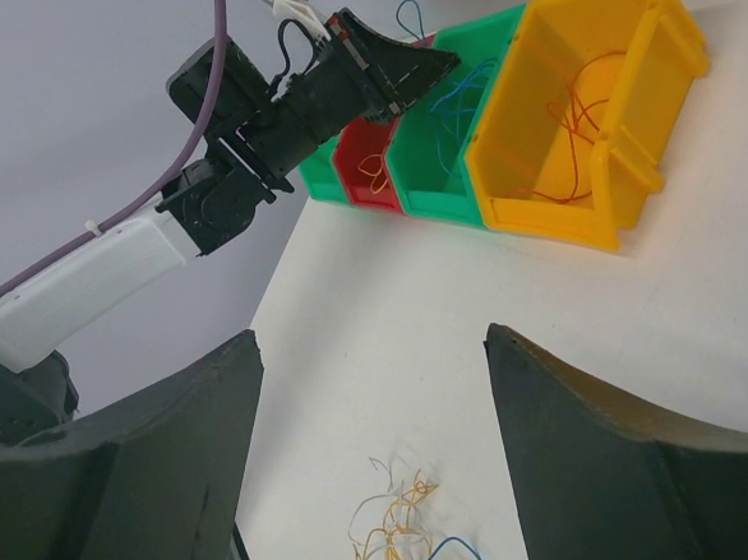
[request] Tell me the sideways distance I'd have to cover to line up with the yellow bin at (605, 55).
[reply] Close to 18.5 centimetres right.
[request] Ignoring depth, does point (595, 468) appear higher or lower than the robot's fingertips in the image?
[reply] Point (595, 468) is lower in the image.
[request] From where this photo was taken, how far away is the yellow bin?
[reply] It's about 40.1 centimetres away.
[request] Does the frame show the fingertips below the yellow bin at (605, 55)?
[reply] Yes.
